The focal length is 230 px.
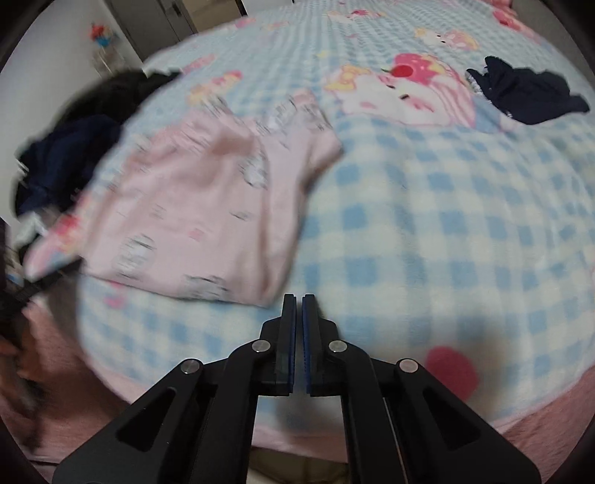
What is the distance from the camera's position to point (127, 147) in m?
0.284

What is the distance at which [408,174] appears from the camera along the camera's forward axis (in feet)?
0.399

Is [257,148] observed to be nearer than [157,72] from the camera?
Yes

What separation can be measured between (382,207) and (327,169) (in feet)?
0.153

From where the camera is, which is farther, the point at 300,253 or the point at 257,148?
the point at 257,148

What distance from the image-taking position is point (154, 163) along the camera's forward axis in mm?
210

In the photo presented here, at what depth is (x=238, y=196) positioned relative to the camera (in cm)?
16.2

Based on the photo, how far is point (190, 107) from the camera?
0.288m

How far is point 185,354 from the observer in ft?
0.397

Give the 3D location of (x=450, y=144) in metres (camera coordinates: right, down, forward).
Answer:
(0.115, -0.073, 0.130)

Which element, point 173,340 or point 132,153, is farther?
point 132,153

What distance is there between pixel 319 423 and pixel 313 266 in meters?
0.083

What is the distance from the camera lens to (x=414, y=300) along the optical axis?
95mm

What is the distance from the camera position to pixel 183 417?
44mm

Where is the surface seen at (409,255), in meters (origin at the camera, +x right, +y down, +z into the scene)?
(0.057, 0.006, 0.103)

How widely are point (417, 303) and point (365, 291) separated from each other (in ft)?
0.086

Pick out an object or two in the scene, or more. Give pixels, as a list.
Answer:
- small dark navy cloth [527,95]

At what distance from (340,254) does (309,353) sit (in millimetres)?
54
